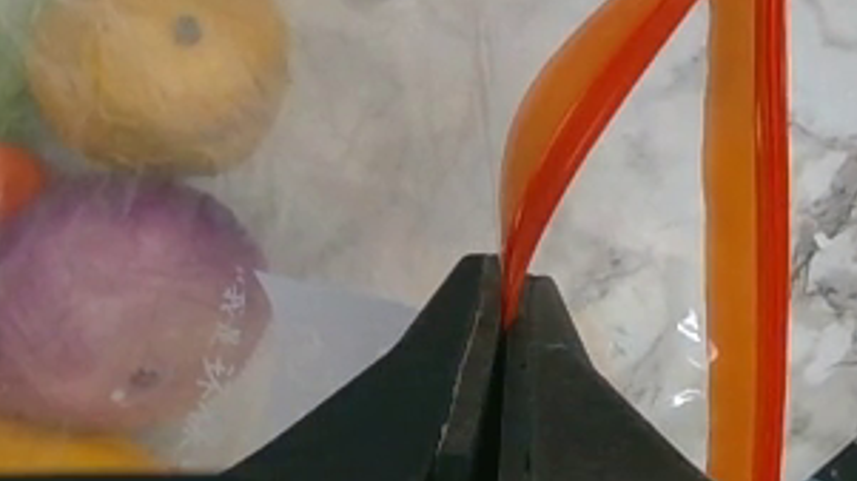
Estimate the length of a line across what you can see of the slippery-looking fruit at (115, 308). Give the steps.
Actual span ≈ 6.5 cm
Edges: (115, 177), (115, 428)
Span in the image = 428 - 177 = 251 px
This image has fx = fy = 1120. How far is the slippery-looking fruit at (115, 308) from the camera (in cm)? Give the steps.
Distance = focal length · actual span / span in the image = 1120 · 6.5 / 251 = 29.0 cm
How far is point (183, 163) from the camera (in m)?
0.301
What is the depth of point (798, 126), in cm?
43.4
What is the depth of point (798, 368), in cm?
42.5
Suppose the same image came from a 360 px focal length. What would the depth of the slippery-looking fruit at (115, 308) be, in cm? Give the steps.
Distance = focal length · actual span / span in the image = 360 · 6.5 / 251 = 9.3 cm
